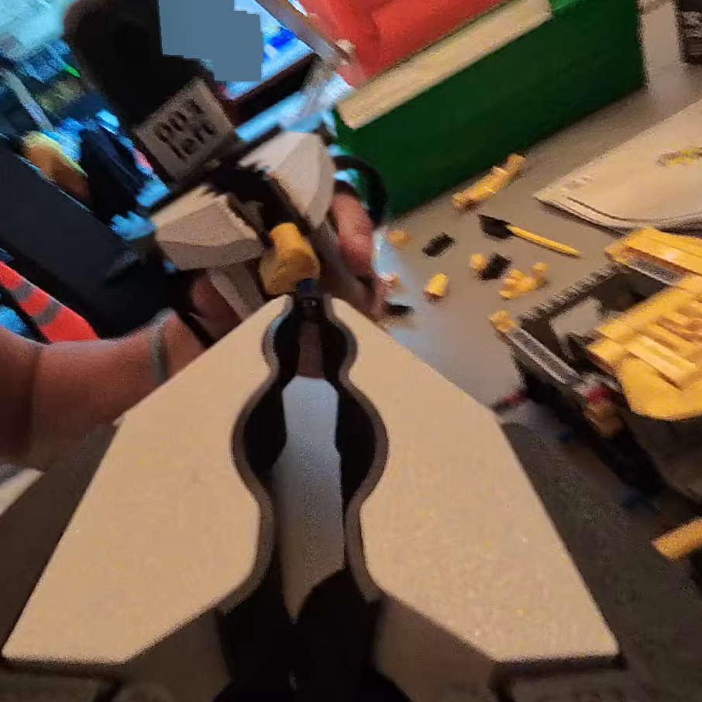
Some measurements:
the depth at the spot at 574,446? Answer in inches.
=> I'd estimate 11.2 in.
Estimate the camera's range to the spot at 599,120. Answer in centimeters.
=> Approximately 59.4 cm.
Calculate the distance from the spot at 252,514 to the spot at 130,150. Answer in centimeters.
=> ~494.3 cm
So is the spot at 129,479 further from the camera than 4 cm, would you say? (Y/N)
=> Y.
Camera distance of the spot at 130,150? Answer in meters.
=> Maybe 4.517 m.
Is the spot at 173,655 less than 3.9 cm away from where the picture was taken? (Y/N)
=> N.
